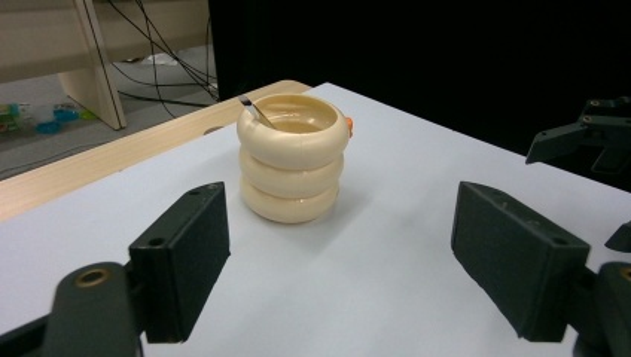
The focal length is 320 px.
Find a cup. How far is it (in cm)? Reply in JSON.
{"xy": [290, 152], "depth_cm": 25.9}
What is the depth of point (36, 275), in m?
0.245
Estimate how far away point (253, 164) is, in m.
0.285
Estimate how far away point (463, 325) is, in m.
0.255
